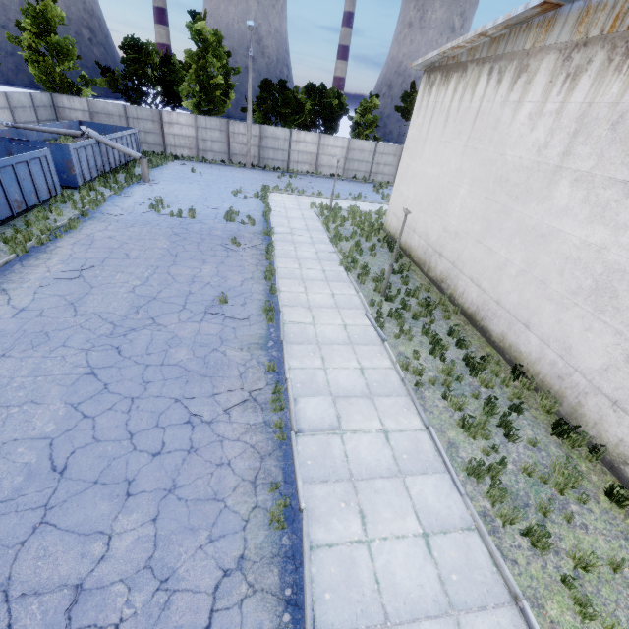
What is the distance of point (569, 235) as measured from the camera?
7906 millimetres

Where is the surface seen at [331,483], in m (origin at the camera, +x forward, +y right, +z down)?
(5.80, 0.32, 3.11)

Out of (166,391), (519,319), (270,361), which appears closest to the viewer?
(166,391)

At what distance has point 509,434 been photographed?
712 centimetres

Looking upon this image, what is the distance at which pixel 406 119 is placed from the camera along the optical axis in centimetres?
3703

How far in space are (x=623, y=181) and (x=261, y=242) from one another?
12.3 metres

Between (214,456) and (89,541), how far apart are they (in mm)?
2029

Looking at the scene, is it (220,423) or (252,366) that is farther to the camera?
(252,366)

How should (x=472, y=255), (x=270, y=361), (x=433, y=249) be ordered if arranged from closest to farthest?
1. (x=270, y=361)
2. (x=472, y=255)
3. (x=433, y=249)

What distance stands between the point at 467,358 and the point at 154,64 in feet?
131

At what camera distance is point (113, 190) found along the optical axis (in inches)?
710

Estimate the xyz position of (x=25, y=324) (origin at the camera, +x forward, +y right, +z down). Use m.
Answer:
(8.16, -7.51, 0.27)

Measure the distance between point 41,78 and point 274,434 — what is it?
36.5 metres

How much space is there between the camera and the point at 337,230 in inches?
677

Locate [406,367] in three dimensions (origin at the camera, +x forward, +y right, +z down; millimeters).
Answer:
(8609, 2516, 1439)

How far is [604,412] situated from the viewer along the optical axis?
699 cm

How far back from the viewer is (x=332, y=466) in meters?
6.07

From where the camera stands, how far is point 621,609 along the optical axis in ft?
15.7

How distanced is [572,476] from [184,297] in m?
10.9

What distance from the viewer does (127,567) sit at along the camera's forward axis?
14.4 feet

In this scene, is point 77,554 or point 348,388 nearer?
point 77,554

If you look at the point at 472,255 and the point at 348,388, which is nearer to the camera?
the point at 348,388

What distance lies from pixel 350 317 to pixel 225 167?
82.2 feet
